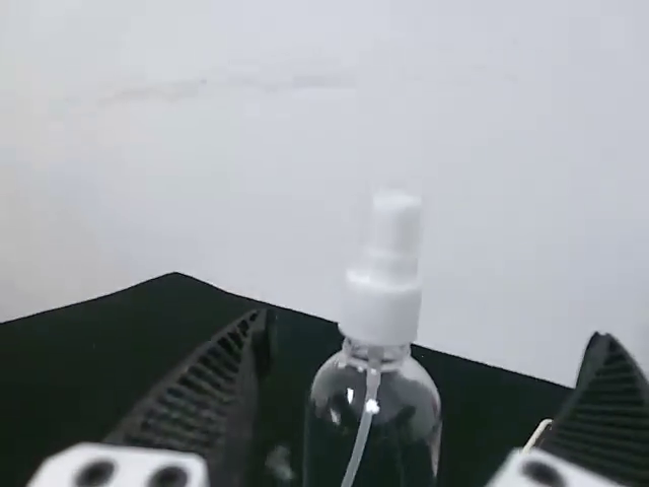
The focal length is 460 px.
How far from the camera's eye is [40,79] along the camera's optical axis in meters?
0.607

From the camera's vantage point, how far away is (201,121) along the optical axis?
493mm

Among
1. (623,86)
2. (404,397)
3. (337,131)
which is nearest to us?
(404,397)

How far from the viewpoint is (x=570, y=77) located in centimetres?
31.4

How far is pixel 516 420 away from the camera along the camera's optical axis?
27.1 cm

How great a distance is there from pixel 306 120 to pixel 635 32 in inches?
9.94

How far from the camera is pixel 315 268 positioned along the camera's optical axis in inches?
17.62

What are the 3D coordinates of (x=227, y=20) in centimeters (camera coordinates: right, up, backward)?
(-8.7, 21.0, -44.5)

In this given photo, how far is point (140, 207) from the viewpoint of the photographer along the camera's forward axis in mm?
577

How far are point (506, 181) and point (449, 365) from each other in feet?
0.467

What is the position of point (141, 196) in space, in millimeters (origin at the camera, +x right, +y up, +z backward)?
(-219, 53, -571)

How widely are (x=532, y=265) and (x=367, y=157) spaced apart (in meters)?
0.158

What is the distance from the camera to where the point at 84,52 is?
55.2 centimetres

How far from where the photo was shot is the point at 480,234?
0.358m

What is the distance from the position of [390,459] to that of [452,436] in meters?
0.157

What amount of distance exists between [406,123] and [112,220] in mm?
425

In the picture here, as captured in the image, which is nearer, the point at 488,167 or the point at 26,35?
the point at 488,167

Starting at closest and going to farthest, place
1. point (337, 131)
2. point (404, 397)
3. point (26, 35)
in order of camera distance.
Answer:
point (404, 397) < point (337, 131) < point (26, 35)

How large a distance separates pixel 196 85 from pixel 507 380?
0.401 metres

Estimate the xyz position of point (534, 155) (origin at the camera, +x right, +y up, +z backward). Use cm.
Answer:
(15.5, 6.0, -33.1)

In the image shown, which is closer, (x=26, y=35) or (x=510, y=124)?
(x=510, y=124)

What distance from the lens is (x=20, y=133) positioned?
668 millimetres

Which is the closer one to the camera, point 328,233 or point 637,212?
point 637,212
